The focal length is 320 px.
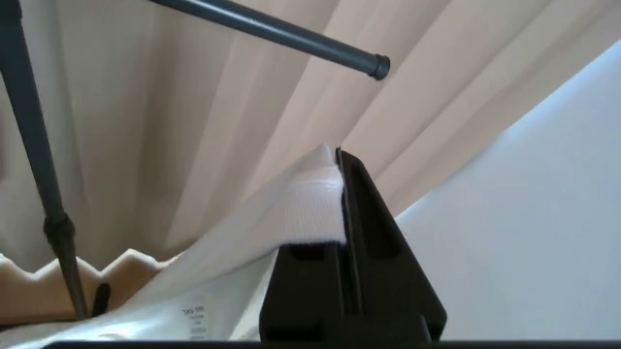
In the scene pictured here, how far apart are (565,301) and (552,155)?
0.34 metres

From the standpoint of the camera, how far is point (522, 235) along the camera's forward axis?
0.81m

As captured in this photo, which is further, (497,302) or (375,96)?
(497,302)

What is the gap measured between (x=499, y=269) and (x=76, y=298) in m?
1.00

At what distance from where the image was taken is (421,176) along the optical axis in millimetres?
1016

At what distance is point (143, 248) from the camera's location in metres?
1.14

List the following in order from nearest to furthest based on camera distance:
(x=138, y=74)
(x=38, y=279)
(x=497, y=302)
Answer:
(x=138, y=74) < (x=497, y=302) < (x=38, y=279)

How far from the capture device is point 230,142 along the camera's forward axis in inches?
29.64

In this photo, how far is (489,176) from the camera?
2.969ft

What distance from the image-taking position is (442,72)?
676 millimetres

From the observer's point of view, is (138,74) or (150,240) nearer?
(138,74)

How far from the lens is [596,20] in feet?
2.11

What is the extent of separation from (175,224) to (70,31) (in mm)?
634

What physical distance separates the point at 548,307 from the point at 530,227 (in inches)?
7.51

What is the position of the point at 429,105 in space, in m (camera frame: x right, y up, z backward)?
(0.284, 0.166, -0.752)

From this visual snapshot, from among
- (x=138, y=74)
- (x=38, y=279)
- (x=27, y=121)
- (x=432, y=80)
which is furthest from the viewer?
(x=38, y=279)

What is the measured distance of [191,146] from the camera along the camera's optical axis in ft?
2.38

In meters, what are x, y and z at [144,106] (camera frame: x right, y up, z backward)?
(-0.346, 0.142, -0.647)

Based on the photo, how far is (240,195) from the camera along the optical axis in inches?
36.60

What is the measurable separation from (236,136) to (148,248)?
2.199 ft

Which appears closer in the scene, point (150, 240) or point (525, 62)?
point (525, 62)

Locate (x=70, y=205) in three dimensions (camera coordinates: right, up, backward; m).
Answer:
(-0.626, -0.080, -0.805)

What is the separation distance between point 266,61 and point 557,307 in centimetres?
84.8
